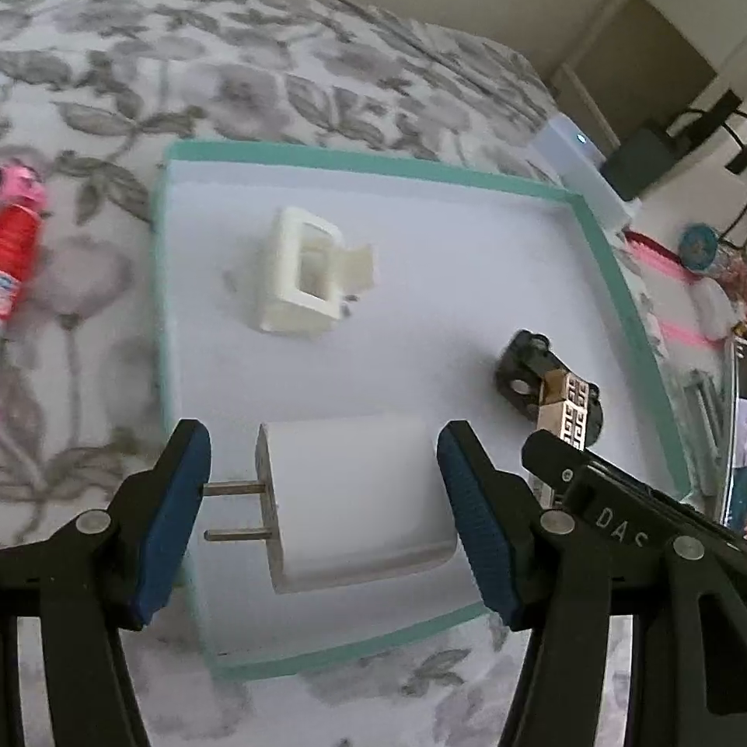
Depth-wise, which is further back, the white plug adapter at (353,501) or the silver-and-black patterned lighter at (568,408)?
The silver-and-black patterned lighter.
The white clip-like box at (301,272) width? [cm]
4.6 cm.
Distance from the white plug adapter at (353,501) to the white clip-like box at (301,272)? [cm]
12.1 cm.
